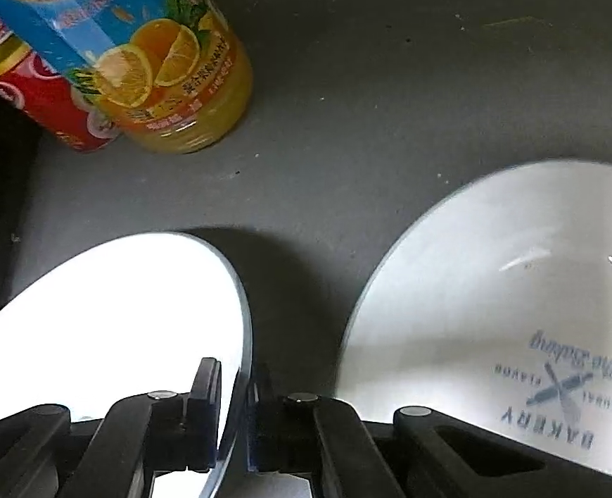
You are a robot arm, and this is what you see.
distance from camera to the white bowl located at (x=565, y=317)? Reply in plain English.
Estimated at 0.192m.
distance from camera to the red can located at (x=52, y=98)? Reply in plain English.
Estimated at 0.252m.
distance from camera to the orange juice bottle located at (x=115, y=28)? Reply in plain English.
Estimated at 0.186m.
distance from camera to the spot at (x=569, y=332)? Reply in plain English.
Estimated at 0.190m.
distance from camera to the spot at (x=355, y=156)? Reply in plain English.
Estimated at 0.246m.
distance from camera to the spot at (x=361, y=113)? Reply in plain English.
Estimated at 0.253m.
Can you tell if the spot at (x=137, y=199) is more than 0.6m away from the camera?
Nope.
